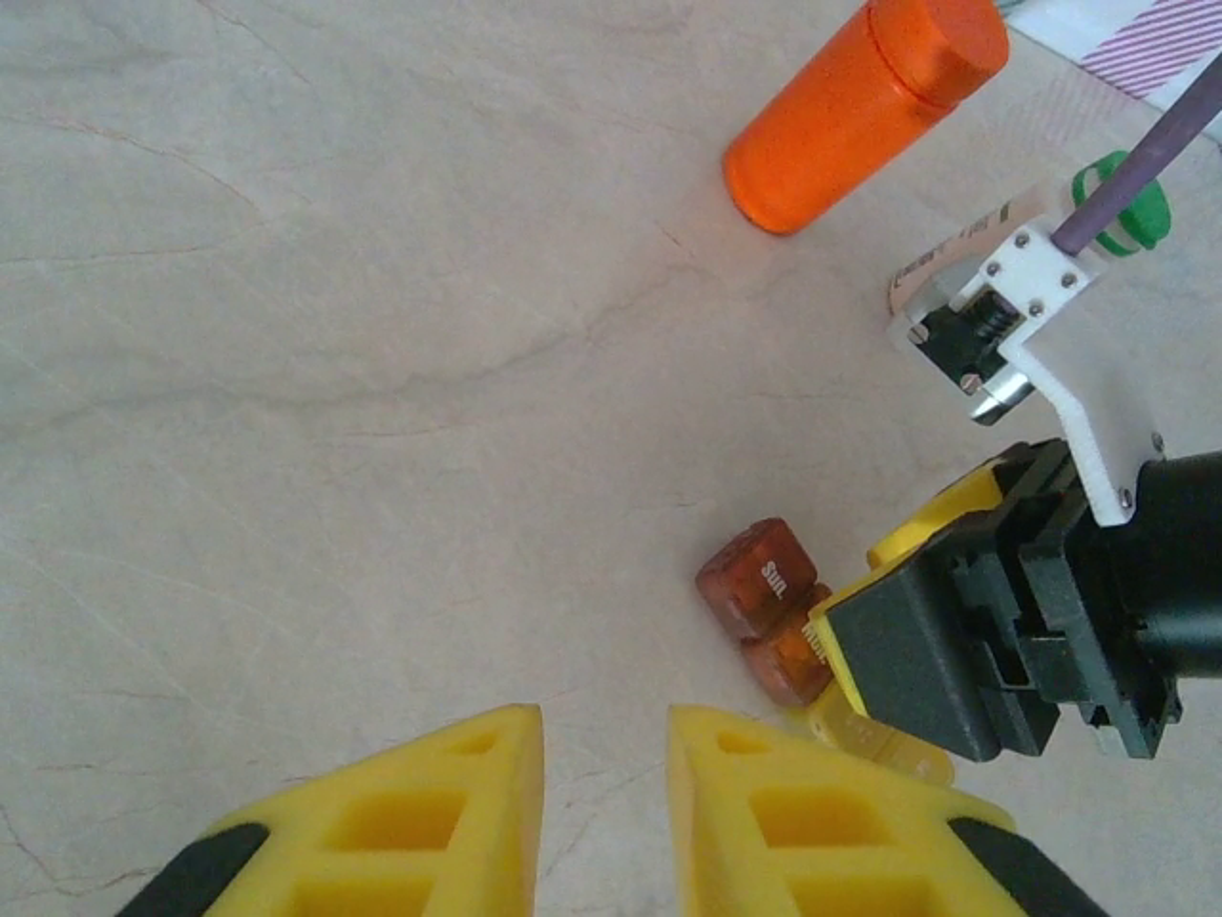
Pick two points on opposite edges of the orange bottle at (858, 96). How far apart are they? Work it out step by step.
Real span ≈ 5.0 cm
Edges: (820, 50), (903, 150)
Span in pixels = √((903 − 820)² + (150 − 50)²) = 130 px
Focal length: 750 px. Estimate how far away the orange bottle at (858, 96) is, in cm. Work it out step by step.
Distance = focal length × real span / span in pixels = 750 × 5.0 / 130 = 28.8 cm
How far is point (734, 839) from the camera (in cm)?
6.1
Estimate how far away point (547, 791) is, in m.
0.225
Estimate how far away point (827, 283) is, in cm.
35.4
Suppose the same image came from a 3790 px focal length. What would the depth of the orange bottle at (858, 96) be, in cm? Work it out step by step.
Distance = focal length × real span / span in pixels = 3790 × 5.0 / 130 = 145.8 cm
